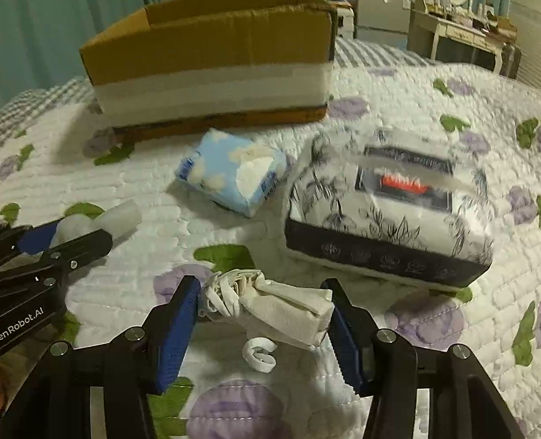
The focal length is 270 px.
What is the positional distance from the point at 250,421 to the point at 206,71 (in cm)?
23.1

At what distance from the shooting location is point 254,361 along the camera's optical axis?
100mm

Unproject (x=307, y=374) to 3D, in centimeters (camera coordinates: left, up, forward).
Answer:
(-1.8, -7.3, 11.1)

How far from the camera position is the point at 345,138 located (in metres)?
0.148

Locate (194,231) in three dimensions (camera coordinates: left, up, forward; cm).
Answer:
(5.4, -0.9, 18.9)

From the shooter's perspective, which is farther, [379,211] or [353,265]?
[353,265]

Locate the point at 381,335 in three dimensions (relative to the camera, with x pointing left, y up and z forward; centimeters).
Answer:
(-3.5, -3.6, 7.4)

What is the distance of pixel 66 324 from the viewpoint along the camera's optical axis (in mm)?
123

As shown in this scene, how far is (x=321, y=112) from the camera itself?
23.5 centimetres

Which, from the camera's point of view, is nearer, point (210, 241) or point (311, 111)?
point (210, 241)

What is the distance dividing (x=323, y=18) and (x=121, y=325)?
248mm

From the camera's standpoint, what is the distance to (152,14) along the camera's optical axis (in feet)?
0.860

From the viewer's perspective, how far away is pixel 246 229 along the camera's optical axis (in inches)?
7.38

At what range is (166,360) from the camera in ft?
0.219

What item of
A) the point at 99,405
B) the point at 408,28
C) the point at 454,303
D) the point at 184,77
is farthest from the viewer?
the point at 408,28

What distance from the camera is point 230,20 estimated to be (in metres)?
0.154

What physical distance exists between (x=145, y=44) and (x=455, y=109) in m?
0.329

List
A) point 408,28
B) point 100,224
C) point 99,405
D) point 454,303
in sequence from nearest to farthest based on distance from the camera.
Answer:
point 99,405, point 454,303, point 100,224, point 408,28

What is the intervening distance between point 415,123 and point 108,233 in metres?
0.285

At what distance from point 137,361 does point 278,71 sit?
212 mm

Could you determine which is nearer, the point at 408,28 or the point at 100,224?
the point at 100,224

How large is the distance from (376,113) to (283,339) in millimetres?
232

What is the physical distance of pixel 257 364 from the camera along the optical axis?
100mm
